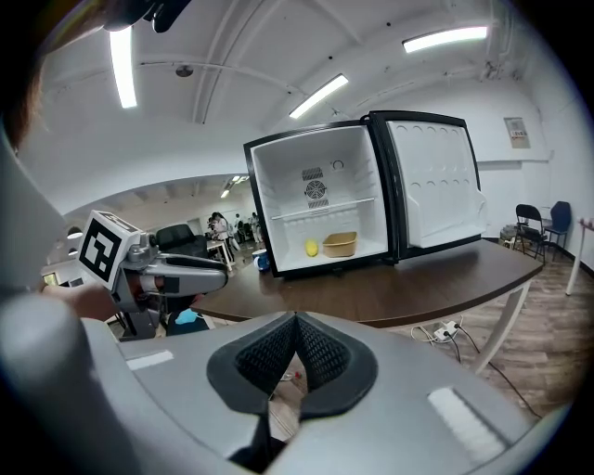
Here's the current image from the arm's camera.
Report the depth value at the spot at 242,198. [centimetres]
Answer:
481.9 centimetres.
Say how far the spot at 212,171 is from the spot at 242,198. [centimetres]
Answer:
Roughly 222.7 centimetres.
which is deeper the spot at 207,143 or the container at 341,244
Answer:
The spot at 207,143 is deeper.
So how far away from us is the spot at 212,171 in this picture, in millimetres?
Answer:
I'd say 2597 millimetres.
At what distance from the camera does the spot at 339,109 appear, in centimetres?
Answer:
Somewhere near 237.8 centimetres.
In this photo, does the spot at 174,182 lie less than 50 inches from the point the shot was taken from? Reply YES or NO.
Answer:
NO
